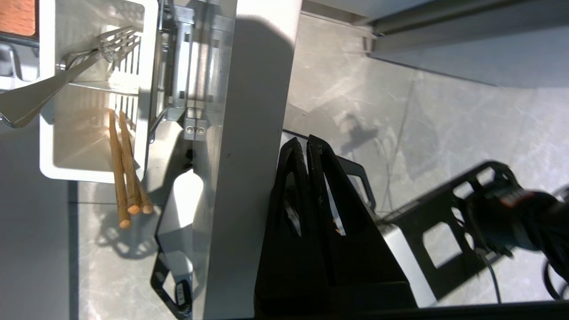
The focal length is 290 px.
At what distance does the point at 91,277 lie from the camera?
82.2 centimetres

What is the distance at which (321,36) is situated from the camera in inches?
35.00

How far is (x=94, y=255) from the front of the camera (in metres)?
0.808

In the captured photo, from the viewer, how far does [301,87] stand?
0.923 meters

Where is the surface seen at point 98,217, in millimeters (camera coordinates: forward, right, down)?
(796, -509, 148)

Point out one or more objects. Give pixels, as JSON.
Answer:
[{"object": "pull-out dish rack", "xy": [170, 67]}, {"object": "silver fork", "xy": [67, 71]}]

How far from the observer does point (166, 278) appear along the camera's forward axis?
678 millimetres

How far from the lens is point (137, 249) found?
835mm

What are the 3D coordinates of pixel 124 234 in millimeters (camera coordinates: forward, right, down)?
(824, -454, 203)

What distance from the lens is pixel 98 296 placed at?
837 millimetres

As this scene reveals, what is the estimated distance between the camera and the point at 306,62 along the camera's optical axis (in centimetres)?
90.2
